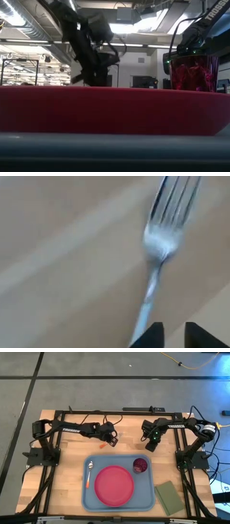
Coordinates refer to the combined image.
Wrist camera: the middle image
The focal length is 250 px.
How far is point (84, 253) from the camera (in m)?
0.16
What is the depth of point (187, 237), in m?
0.18
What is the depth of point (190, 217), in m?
0.18
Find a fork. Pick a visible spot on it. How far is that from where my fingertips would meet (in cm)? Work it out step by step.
Where the fingertips would meet: pixel (172, 334), depth ≈ 11.0 cm
Fork: pixel (162, 235), depth ≈ 17.3 cm
Forward = object depth - fingertip depth = 17.3 - 11.0 = 6.3 cm
Right of the fingertips ≈ -0.1 cm
Down from the fingertips ≈ -5.7 cm
Total distance = sqrt(forward^2 + right^2 + down^2) = sqrt(6.3^2 + (-0.1)^2 + (-5.7)^2) = 8.5 cm
